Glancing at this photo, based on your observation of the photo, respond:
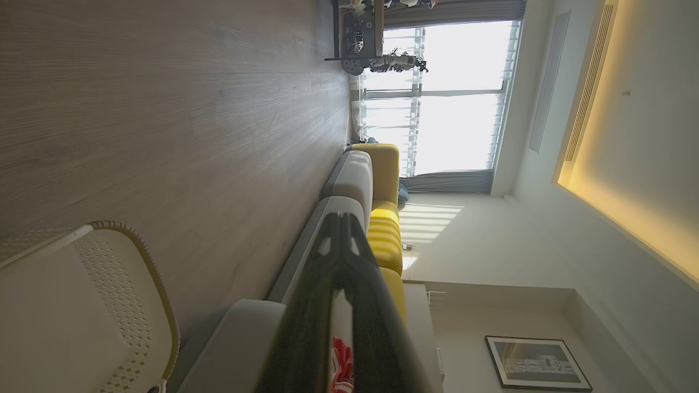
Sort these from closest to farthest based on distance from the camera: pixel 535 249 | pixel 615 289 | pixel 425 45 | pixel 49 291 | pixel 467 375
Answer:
1. pixel 49 291
2. pixel 467 375
3. pixel 615 289
4. pixel 535 249
5. pixel 425 45

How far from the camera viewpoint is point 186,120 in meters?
0.68

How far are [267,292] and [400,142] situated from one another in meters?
3.35

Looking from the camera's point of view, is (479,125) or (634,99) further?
(479,125)

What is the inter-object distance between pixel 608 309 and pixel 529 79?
2933mm

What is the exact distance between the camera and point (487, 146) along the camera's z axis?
13.221 feet

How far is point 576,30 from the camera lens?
2889 mm

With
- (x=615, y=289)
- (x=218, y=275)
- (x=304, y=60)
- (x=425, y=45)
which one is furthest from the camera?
(x=425, y=45)

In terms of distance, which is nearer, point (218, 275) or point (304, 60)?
point (218, 275)

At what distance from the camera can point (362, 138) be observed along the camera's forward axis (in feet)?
13.20

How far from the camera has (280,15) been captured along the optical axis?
1.27m

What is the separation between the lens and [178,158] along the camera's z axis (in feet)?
2.14

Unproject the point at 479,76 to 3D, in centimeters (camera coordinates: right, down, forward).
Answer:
(184.7, -158.2, 369.7)

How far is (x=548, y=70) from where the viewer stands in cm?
337.7

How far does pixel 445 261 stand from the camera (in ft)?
8.81

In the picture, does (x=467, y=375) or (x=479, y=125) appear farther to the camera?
(x=479, y=125)

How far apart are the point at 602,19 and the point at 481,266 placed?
2.78m

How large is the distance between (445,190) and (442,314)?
89.25 inches

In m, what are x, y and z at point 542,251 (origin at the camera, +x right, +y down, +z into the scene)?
(2.112, 0.683, 2.834)

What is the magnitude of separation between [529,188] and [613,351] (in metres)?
2.33

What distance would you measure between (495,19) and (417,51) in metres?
1.03

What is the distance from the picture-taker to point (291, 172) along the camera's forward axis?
1484 mm

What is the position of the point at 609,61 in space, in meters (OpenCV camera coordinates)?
(2.702, -1.309, 2.597)
